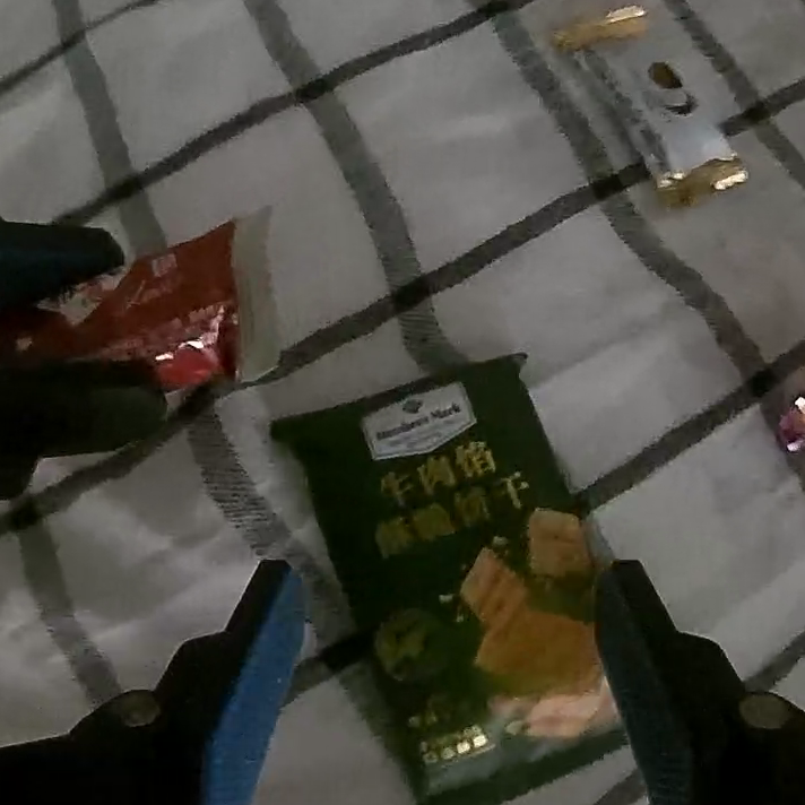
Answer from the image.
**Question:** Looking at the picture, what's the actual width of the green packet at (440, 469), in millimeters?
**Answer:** 48

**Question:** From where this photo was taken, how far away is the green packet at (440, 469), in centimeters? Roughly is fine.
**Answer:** 13

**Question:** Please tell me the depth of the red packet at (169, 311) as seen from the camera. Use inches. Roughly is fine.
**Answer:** 4

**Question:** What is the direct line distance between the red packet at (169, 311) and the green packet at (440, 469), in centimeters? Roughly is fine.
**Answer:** 6

